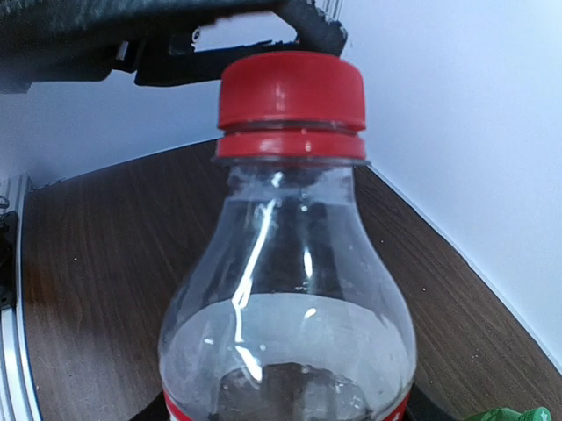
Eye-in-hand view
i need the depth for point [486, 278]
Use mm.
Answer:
483 mm.
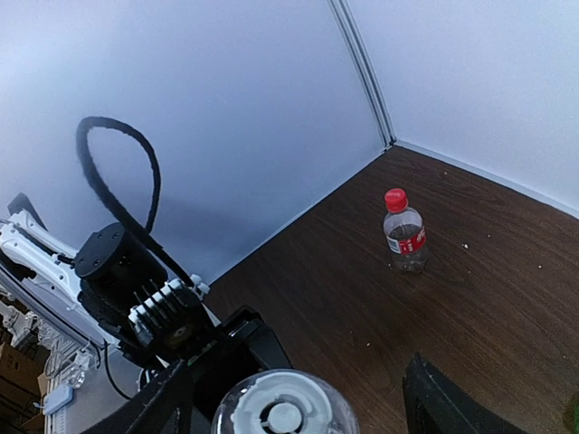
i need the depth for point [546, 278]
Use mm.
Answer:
355 mm.
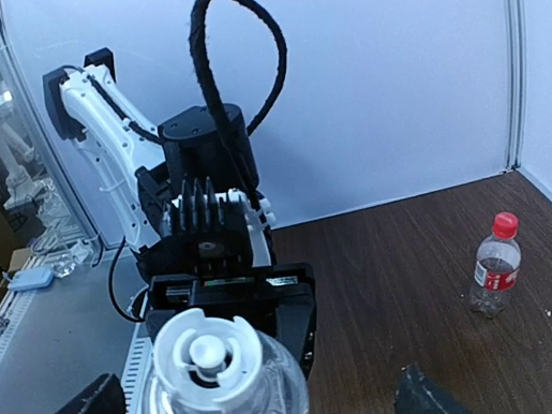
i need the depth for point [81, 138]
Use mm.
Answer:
433 mm.
